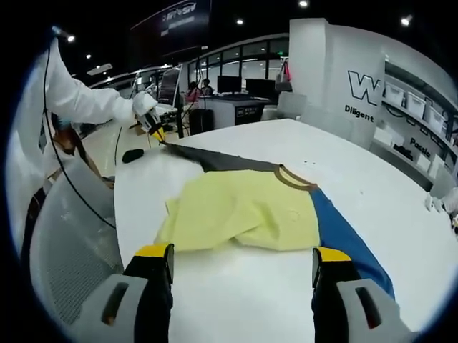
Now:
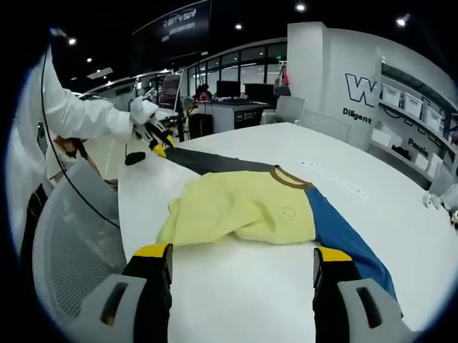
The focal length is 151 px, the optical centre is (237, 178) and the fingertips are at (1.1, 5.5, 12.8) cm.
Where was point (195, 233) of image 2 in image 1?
[194, 238]
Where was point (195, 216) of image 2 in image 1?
[194, 218]
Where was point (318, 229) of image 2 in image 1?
[322, 234]
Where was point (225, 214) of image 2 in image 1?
[226, 217]
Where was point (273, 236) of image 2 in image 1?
[276, 243]
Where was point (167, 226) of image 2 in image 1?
[165, 228]
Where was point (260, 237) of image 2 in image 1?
[263, 243]
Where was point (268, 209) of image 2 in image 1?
[272, 213]
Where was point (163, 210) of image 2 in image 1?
[161, 210]
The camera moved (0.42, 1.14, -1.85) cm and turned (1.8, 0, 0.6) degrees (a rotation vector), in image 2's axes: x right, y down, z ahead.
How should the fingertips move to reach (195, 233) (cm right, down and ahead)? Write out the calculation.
Match in image 1: (194, 238)
Lens distortion: too large to triangulate
Estimated depth ≈ 22.6 cm
Right of the camera ≈ -6.7 cm
Down from the camera ≈ 8.8 cm
Offset = (right, down, depth) - fingertips = (-6.7, 8.8, 22.6) - (1.1, 5.5, 12.8) = (-7.8, 3.3, 9.8) cm
Is that point where the fingertips would close? no
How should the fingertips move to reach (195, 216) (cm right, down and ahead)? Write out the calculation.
Match in image 1: (194, 218)
Lens distortion: small
Without the rotation = (194, 218) rotated by (-1.8, 0, -0.6) degrees = (194, 224)
Shift in y = 224 - 216 = 8 px, too small to triangulate
Estimated depth ≈ 26.9 cm
Right of the camera ≈ -7.9 cm
Down from the camera ≈ 7.0 cm
Offset = (right, down, depth) - fingertips = (-7.9, 7.0, 26.9) - (1.1, 5.5, 12.8) = (-9.0, 1.5, 14.1) cm
Is that point where the fingertips would close? no
